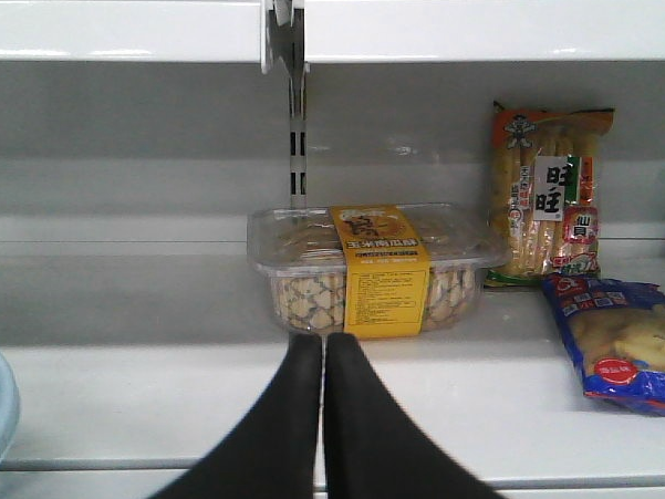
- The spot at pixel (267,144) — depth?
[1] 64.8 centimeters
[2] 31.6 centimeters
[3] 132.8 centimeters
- 1
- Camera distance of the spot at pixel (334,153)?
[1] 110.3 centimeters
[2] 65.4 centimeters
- 2
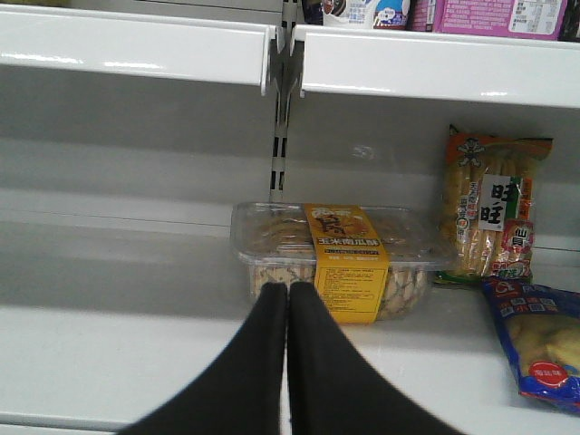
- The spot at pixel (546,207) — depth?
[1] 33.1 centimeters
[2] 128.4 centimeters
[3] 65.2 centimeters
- 3
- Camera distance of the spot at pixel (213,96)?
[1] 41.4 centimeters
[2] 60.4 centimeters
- 2
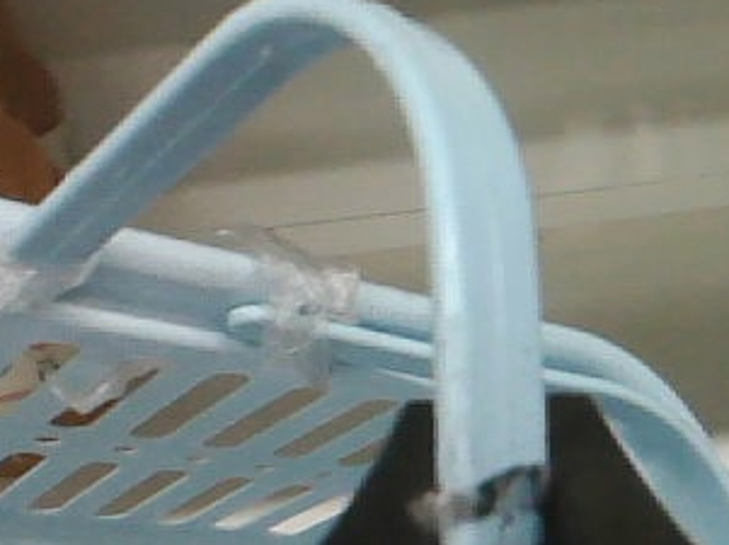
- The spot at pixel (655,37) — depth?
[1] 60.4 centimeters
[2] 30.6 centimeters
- 1
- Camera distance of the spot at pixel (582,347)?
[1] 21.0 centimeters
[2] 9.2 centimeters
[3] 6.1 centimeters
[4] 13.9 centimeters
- 1
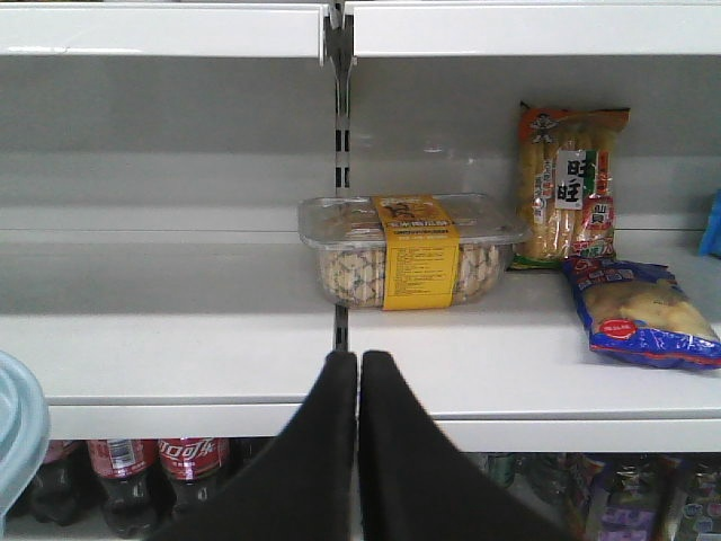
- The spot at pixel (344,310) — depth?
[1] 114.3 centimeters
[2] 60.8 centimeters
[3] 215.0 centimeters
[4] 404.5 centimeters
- 2
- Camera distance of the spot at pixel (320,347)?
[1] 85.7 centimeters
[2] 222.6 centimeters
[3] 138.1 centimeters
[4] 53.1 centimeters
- 4
